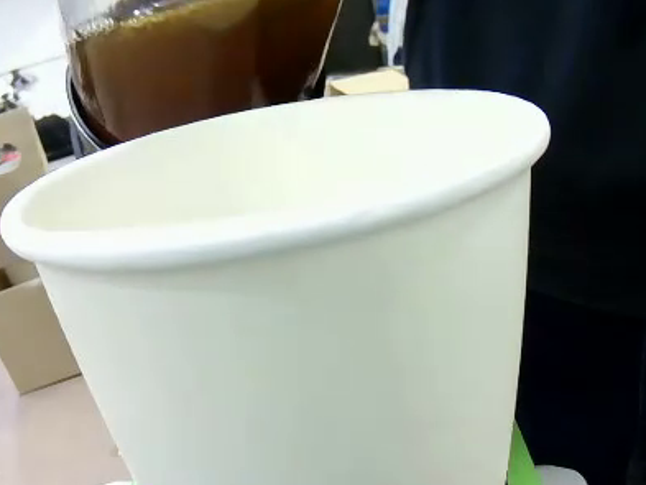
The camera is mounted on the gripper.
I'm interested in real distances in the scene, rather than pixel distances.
The straight-line distance between point (316, 163) and point (268, 326) is 82 mm.
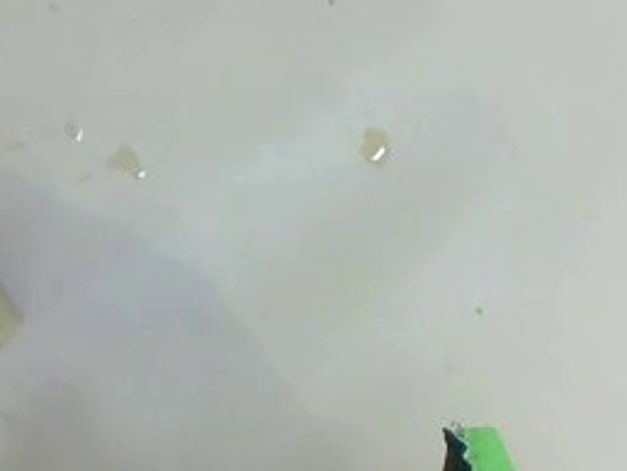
The straight-line distance between point (161, 277) and point (531, 156) is 110 mm.
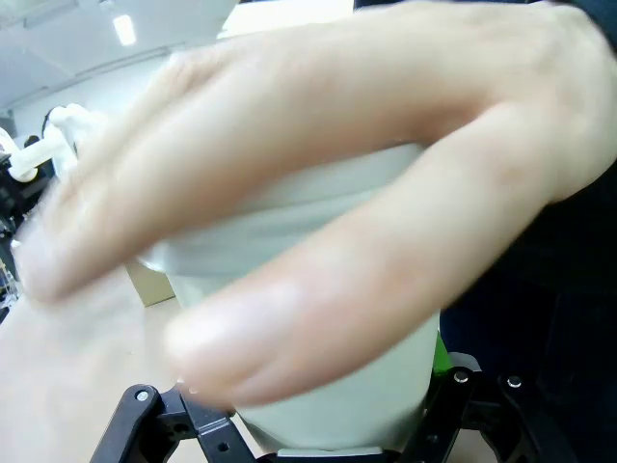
The straight-line distance between point (56, 336) and point (201, 30) is 5594 mm.
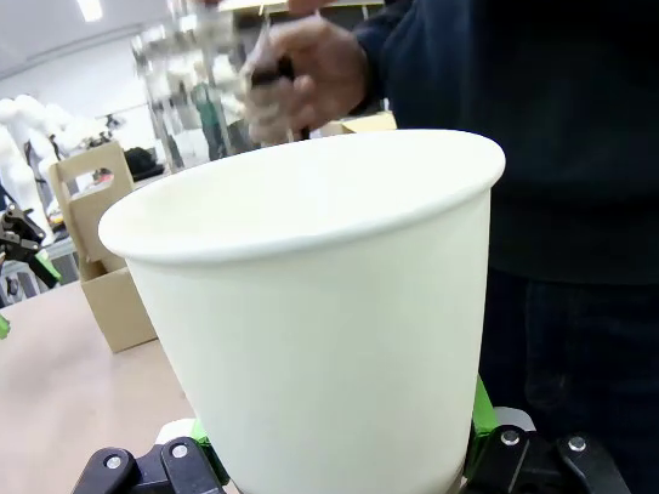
The straight-line distance between point (64, 23) and point (80, 290) is 4891 mm.
